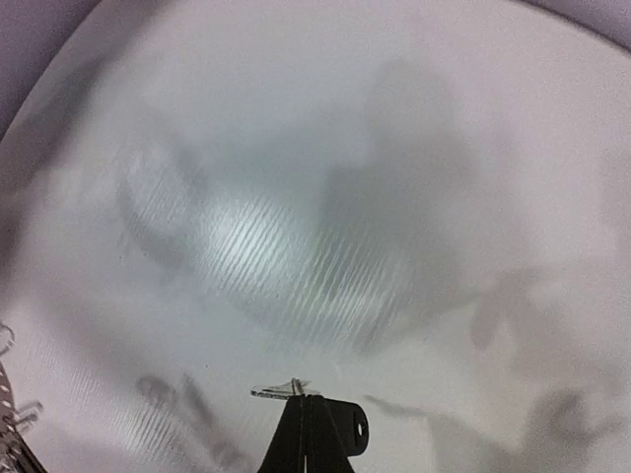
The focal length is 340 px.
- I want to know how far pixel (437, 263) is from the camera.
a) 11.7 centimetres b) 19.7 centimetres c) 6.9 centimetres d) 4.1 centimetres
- b
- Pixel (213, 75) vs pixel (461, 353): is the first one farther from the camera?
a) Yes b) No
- a
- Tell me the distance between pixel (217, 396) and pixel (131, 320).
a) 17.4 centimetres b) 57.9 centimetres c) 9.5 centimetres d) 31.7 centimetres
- c
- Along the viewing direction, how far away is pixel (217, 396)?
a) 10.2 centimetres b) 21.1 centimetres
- b
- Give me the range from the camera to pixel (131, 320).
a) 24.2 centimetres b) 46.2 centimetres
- a
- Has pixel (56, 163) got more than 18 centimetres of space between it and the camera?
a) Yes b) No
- a
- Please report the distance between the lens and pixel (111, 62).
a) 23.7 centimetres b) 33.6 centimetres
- b
